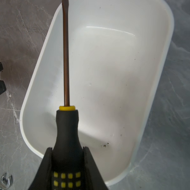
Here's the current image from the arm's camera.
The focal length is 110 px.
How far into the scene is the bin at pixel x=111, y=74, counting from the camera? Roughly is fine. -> approx. 0.21 meters
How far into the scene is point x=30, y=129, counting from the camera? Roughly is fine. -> approx. 0.16 meters
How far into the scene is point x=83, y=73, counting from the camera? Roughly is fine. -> approx. 0.21 meters
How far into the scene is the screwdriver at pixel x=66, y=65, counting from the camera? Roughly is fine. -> approx. 0.09 meters
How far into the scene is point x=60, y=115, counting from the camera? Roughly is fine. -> approx. 0.08 meters
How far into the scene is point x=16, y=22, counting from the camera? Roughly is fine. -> approx. 0.24 meters
